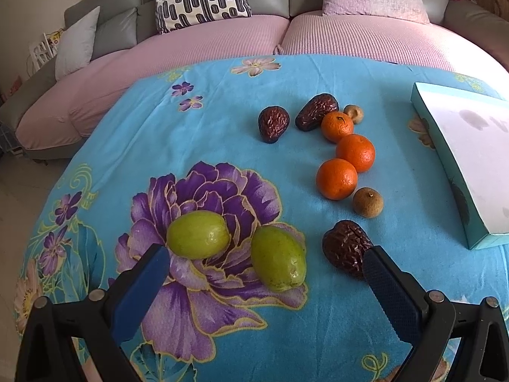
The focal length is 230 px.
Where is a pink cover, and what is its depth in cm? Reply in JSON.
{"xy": [362, 36], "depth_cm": 45.0}
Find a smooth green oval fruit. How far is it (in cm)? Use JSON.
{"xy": [198, 234], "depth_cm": 16.5}
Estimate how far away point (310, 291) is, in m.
0.152
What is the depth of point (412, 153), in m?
0.220
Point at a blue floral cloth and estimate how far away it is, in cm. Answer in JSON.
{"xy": [179, 145], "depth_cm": 27.2}
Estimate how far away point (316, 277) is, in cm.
15.8
